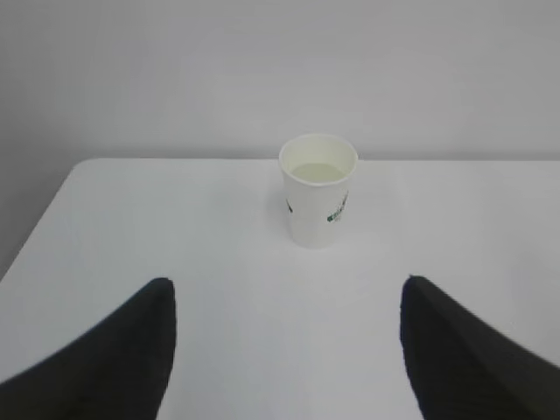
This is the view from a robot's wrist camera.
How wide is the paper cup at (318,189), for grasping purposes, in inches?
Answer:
2.7 in
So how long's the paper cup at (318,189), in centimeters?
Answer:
12.8 cm
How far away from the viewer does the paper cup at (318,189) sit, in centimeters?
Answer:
41.6 cm
